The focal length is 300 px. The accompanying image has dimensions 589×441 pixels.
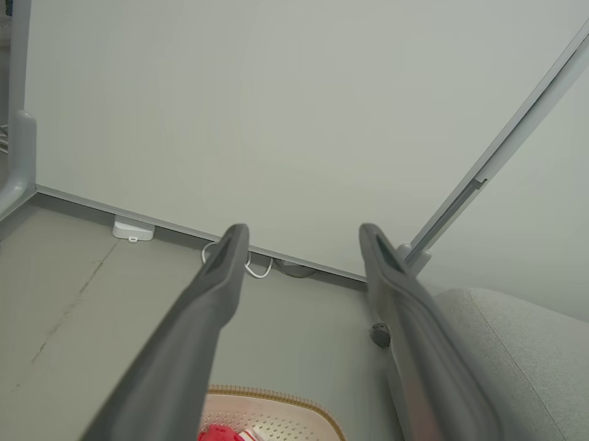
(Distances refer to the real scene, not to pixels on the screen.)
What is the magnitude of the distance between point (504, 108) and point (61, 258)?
3.405 ft

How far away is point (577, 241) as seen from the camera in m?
0.898

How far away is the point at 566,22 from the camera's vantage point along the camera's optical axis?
0.540 m

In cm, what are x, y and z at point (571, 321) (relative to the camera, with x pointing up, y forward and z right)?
(-22.8, 61.7, 62.0)

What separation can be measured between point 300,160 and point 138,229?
44.8 cm

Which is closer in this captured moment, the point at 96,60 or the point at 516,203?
the point at 96,60

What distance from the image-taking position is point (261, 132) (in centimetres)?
64.9

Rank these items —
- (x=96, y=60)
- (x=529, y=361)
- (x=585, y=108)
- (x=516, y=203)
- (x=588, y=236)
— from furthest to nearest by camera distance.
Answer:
(x=588, y=236) → (x=516, y=203) → (x=585, y=108) → (x=96, y=60) → (x=529, y=361)

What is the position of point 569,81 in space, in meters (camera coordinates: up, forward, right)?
(0.314, 0.605, 0.622)

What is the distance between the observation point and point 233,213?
76.6 centimetres

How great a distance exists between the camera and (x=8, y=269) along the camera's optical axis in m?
0.600

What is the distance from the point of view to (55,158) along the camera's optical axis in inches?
25.98

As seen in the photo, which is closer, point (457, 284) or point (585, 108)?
point (585, 108)

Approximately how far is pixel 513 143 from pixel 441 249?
0.353m

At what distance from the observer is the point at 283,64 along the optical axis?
0.573 metres

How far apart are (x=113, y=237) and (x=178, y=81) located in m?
0.423

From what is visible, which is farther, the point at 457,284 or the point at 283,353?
the point at 457,284

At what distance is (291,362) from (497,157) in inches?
28.05

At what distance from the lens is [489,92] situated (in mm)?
619

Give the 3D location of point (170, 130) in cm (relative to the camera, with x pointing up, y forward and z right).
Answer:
(18.9, 63.7, -25.7)

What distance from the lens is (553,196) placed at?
0.788m

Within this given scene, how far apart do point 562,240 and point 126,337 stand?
123.1 centimetres

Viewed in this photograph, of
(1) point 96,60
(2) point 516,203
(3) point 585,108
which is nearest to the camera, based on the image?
(1) point 96,60
